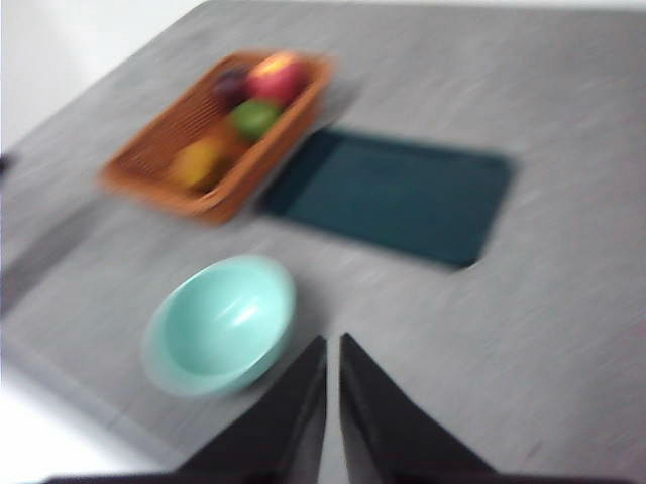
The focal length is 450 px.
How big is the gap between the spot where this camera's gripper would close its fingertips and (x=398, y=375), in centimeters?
28.3

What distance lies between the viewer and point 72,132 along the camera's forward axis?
76.6 centimetres

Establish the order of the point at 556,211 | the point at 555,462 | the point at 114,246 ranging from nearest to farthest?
the point at 555,462, the point at 556,211, the point at 114,246

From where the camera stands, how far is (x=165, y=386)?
0.43m

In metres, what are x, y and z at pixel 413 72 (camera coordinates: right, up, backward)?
(0.123, 0.254, -0.685)

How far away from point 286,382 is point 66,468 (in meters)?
0.41

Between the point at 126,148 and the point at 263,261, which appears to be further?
the point at 126,148

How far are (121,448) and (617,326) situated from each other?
43.3 centimetres

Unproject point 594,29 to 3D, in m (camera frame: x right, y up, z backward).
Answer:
(0.381, 0.307, -0.661)

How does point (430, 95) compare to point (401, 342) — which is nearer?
point (401, 342)

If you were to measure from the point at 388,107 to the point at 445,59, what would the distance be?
134 mm

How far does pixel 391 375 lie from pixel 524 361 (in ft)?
0.36

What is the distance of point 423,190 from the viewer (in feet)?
1.70

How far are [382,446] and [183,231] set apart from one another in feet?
1.71

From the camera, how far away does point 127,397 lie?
42.5cm

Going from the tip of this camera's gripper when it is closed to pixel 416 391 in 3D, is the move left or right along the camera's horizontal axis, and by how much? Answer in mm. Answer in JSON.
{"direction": "right", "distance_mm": 69}

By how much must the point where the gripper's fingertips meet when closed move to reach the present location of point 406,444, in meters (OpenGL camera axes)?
(0.011, -0.003, 0.051)

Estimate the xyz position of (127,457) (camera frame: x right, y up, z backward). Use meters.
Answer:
(-0.174, -0.185, -0.391)

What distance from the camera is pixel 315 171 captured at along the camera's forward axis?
0.57 metres

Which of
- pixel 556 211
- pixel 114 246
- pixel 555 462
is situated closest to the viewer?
pixel 555 462

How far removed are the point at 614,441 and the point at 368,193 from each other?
328mm

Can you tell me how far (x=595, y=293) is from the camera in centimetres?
40.1

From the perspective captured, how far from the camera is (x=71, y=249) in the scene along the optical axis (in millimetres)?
574

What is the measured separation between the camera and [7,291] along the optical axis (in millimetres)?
547

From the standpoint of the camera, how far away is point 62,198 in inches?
25.62

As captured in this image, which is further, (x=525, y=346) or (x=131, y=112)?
(x=131, y=112)

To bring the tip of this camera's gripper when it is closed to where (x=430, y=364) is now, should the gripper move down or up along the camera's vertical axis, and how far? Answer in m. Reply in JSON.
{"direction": "down", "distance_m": 0.076}
